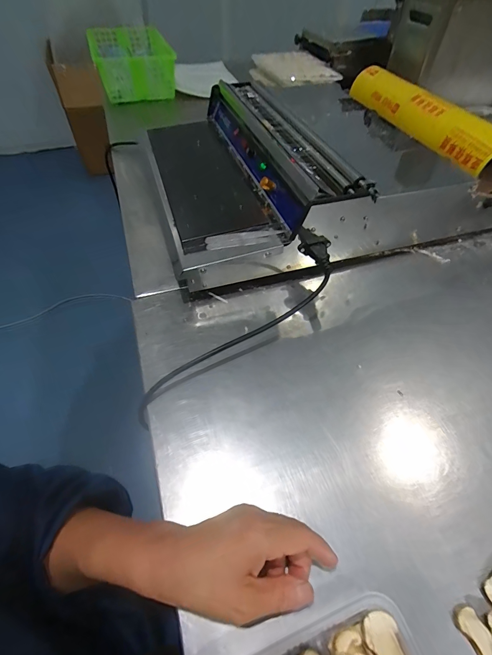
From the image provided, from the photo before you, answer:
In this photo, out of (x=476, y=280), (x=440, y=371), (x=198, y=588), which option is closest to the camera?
(x=198, y=588)

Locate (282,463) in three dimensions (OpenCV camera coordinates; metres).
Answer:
(0.039, 0.143, 0.339)

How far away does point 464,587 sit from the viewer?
270 millimetres

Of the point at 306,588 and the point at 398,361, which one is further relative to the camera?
the point at 398,361

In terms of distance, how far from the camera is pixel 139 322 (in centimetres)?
44.2

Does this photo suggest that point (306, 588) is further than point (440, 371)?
No

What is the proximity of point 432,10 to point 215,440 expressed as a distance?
39.05 inches

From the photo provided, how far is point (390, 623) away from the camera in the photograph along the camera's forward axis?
0.780 feet

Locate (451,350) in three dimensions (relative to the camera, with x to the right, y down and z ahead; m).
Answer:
(0.263, 0.029, 0.414)

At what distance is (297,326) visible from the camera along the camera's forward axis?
433 millimetres

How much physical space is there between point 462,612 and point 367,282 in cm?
37.7

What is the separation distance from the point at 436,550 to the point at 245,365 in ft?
0.829

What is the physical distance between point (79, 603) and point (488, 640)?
13.89 inches

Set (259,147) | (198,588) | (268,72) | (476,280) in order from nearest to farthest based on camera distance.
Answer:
(198,588)
(476,280)
(259,147)
(268,72)

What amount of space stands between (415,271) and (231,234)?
11.69 inches

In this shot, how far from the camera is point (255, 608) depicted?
229 millimetres

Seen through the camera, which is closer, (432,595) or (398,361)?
(432,595)

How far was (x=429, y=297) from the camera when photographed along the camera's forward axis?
1.552 ft

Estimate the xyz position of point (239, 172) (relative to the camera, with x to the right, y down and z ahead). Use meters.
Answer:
(-0.012, -0.273, 0.573)

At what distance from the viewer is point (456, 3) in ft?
2.190

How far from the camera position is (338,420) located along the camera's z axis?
1.182ft

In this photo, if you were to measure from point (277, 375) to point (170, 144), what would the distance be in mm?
542

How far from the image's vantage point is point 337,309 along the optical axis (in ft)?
1.490
